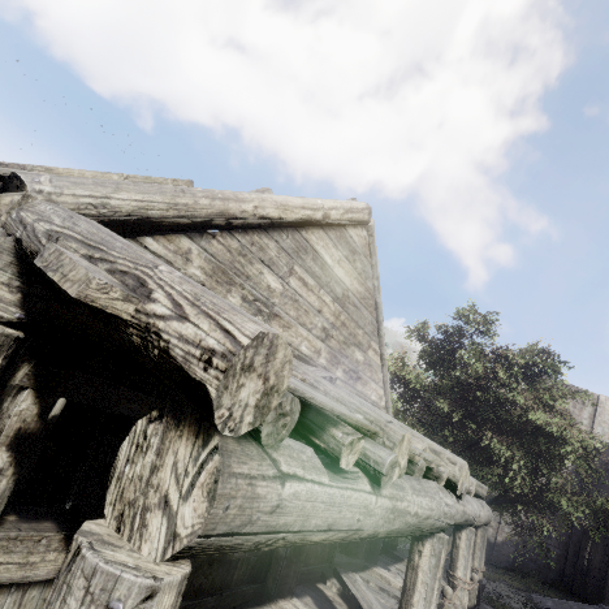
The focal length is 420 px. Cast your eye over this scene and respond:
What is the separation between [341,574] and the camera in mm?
7220

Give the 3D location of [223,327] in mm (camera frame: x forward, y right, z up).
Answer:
(1695, -317, -95)

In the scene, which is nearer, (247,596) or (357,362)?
(247,596)

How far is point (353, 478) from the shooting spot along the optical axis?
286cm

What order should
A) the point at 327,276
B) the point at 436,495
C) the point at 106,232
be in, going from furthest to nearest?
the point at 327,276, the point at 436,495, the point at 106,232

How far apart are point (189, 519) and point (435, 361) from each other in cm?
1824

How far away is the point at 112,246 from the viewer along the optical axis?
2362 mm

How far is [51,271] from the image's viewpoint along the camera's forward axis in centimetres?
185

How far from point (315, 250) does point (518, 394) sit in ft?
38.1

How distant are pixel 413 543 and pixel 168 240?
448 centimetres

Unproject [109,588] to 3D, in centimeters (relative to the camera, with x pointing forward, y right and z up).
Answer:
(135, -61, -91)

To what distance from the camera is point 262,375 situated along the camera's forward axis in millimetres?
1710

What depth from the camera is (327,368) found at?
7067mm

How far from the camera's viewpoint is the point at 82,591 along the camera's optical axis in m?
1.36

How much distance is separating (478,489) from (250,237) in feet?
30.0

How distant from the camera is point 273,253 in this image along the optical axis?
5555 millimetres

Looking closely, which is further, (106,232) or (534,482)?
(534,482)

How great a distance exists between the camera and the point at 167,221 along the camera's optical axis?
416 cm

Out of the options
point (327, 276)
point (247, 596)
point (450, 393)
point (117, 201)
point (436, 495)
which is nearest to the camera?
point (117, 201)

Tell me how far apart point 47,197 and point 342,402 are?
111 inches

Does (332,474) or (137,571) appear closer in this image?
(137,571)

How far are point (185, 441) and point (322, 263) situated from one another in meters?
4.95

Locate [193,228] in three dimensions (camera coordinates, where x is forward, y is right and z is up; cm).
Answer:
(449, -113, 78)
